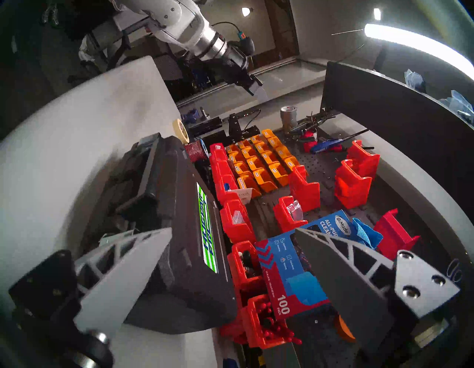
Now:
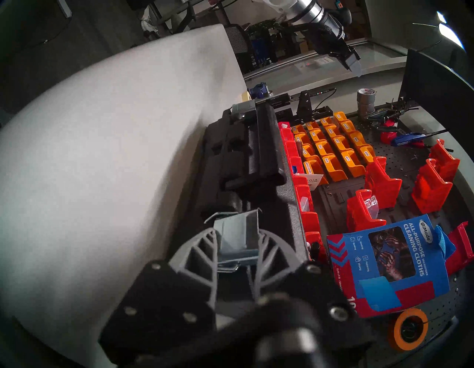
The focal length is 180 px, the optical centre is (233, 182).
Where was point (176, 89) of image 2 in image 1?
[87, 132]
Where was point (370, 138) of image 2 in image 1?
[296, 149]
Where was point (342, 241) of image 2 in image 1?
[268, 245]
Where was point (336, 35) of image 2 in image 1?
[240, 65]
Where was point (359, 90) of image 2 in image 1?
[282, 108]
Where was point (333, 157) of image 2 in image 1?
[263, 170]
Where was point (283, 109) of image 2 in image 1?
[216, 131]
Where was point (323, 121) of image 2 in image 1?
[253, 139]
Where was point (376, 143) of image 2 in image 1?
[301, 153]
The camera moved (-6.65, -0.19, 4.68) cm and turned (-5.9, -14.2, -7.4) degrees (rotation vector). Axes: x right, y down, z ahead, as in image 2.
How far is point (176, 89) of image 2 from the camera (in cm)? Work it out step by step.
In image 1: (87, 132)
Lens distortion: too large to triangulate
Depth by eye ≈ 22.9 cm
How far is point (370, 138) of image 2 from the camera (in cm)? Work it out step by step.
In image 1: (296, 149)
Lens distortion: too large to triangulate
Depth by eye ≈ 77.3 cm
